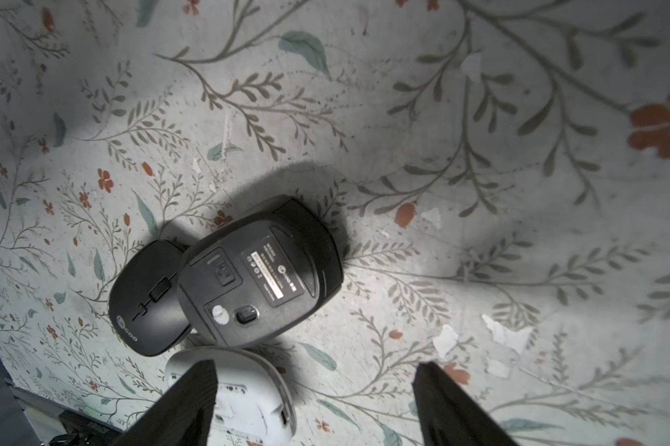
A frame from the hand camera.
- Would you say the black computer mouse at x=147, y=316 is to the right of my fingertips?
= No
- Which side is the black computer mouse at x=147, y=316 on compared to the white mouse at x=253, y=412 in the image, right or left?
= left
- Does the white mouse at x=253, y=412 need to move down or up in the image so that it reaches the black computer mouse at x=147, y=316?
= up
